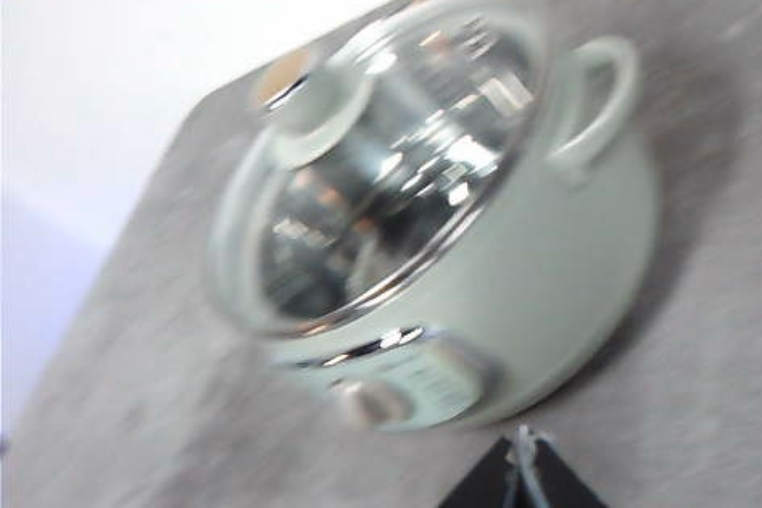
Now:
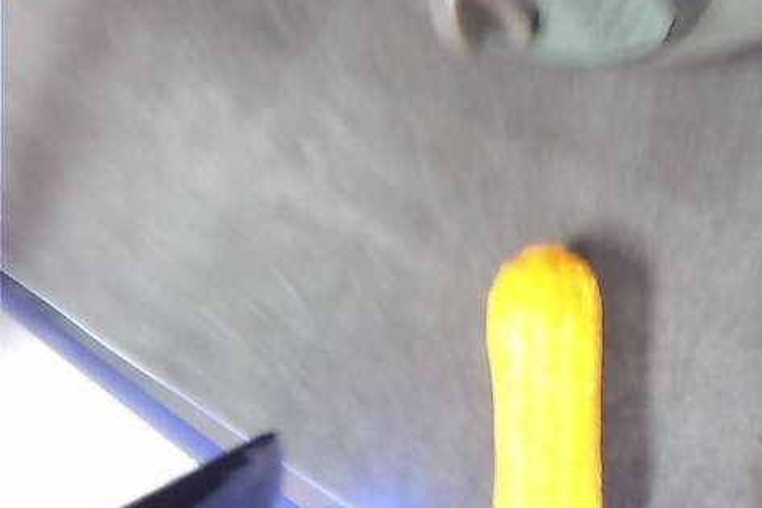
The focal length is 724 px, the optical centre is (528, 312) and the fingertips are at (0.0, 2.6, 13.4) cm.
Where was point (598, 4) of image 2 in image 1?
[438, 386]
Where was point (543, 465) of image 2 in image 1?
out of view
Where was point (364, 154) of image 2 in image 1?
out of view
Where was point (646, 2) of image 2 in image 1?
[460, 378]
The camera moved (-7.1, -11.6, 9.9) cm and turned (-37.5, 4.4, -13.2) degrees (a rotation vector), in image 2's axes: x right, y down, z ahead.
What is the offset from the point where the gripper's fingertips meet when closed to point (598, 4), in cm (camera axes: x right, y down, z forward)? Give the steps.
In image 1: (438, 386)
Lens distortion: small
With the camera's turn undone = (438, 386) rotated by (37.5, -4.4, 13.2) degrees = (404, -170)
Shift in x = 404 - 598 = -194 px
Pixels from centre = 404 - 528 = -124 px
Depth = (focal length × move right - pixels from centre × move ahead) / shift = (724 × (-7.1) - (-124) × 9.9) / (-194) = (-5140.4 - (-1227.6)) / (-194) = -3912.8 / (-194) = 20.2 cm
Right of the camera = (x - centre x) × depth / focal length = (598 - 528) × 20.2 / 724 = 2.0 cm
Down from the camera = (y - centre y) × depth / focal length = (4 - 312) × 20.2 / 724 = -8.6 cm
From the fingertips = (right, down, depth) - fingertips = (2.0, -8.6, 20.2) - (0.0, 2.6, 13.4) = (2.0, -11.2, 6.8) cm
Would closing now pinch that exact spot? no
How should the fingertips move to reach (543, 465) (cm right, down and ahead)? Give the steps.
In image 1: out of view, so can't triangulate
Estimated depth ≈ 25.3 cm
Right of the camera = (x - centre x) × depth / focal length = (543 - 528) × 25.3 / 724 = 0.5 cm
Down from the camera = (y - centre y) × depth / focal length = (465 - 312) × 25.3 / 724 = 5.3 cm
From the fingertips = (right, down, depth) - fingertips = (0.5, 5.3, 25.3) - (0.0, 2.6, 13.4) = (0.5, 2.7, 11.9) cm
Would closing now pinch that exact spot? no
